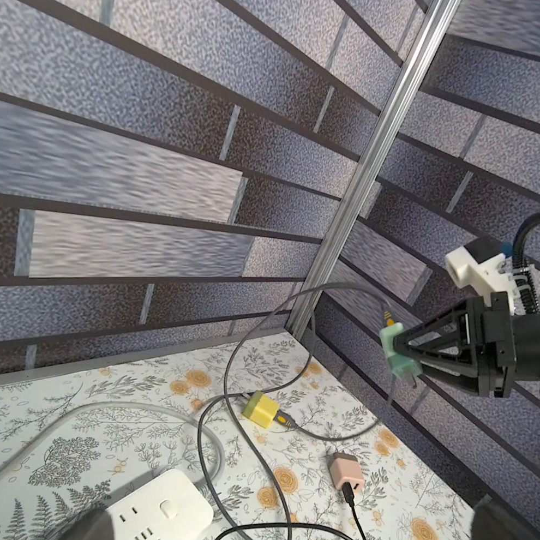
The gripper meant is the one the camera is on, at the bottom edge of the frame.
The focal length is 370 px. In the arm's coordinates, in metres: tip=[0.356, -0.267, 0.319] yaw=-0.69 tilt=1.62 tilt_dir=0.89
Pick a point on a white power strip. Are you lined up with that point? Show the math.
White power strip: at (163, 516)
Spot straight below the gripper: below the image
Offset right in the image ≈ -0.028 m
Offset up in the image ≈ 0.191 m
Image right, in the arm's axes = (cos(yaw), sin(yaw)) = (cos(-0.69), sin(-0.69)) = (0.771, -0.637)
Image up, in the arm's axes = (-sin(yaw), cos(yaw)) = (0.637, 0.771)
Move = offset right * image right + offset up * image up = -0.028 * (0.771, -0.637) + 0.191 * (0.637, 0.771) = (0.100, 0.165) m
Target = tip + move = (0.356, -0.267) + (0.100, 0.165) = (0.456, -0.102) m
Distance to move = sqrt(0.100^2 + 0.165^2) = 0.193 m
Lined up (within 0.02 m)? 0.193 >= 0.02, so no
